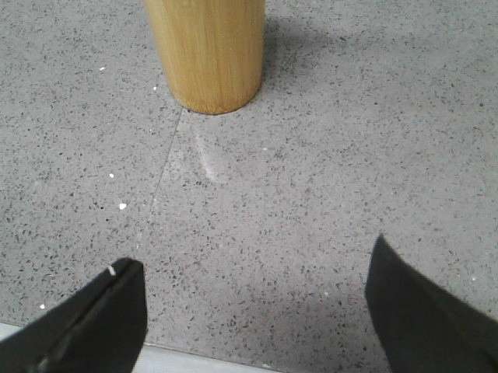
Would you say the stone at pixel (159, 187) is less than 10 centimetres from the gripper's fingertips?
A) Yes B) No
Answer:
B) No
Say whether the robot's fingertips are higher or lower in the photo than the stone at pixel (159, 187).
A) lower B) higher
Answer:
A) lower
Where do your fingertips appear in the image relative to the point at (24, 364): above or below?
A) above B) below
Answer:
A) above
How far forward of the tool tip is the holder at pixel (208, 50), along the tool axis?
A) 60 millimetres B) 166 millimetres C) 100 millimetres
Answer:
B) 166 millimetres
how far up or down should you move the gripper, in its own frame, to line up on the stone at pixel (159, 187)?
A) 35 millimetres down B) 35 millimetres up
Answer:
A) 35 millimetres down
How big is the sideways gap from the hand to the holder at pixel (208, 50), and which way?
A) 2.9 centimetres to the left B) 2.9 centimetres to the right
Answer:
A) 2.9 centimetres to the left
